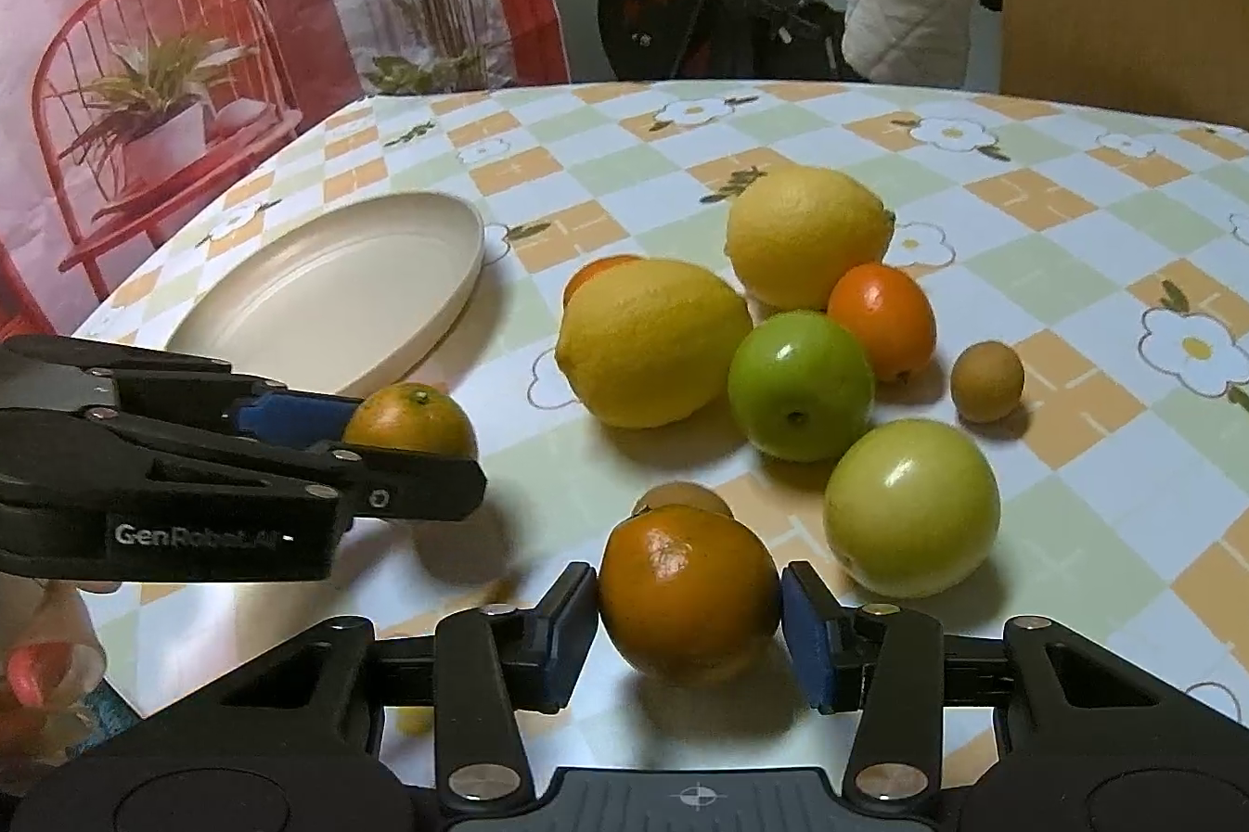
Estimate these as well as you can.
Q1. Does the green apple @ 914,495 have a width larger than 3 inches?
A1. No

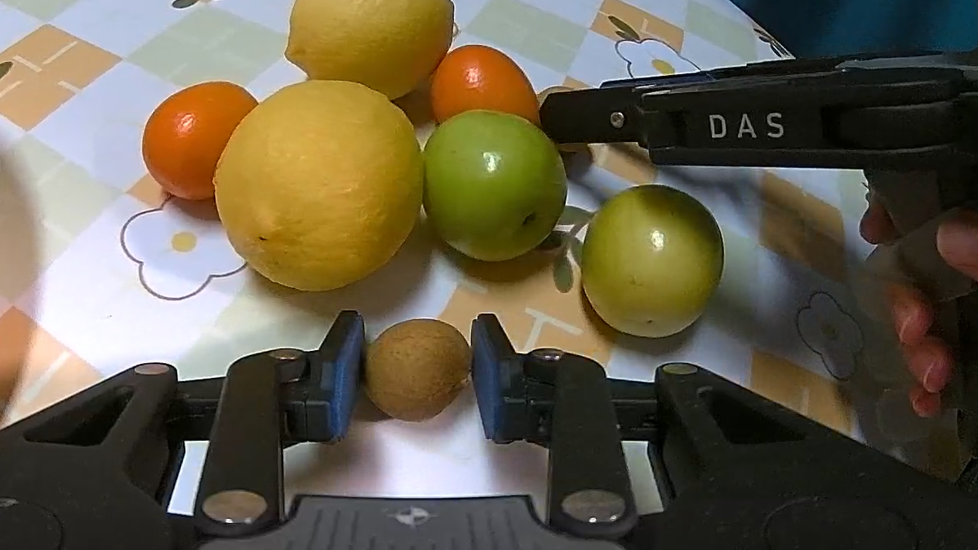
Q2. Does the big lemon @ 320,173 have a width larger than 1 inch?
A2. Yes

